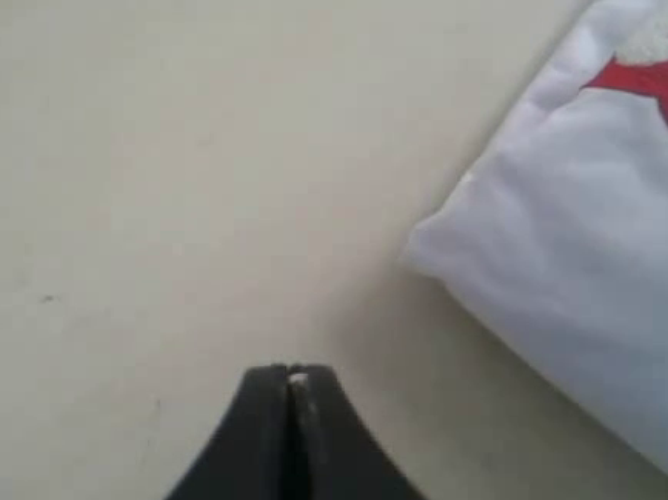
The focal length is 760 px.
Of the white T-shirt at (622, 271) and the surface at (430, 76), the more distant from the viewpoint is the surface at (430, 76).
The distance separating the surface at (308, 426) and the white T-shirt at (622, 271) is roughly 14.9 cm.
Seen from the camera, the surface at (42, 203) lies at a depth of 29.5 cm.
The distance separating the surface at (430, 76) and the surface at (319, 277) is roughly 9.2 cm.
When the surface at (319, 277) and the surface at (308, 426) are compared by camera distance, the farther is the surface at (319, 277).
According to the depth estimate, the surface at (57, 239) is 29.0 cm from the camera.
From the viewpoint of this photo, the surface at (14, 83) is 31.0 cm away.
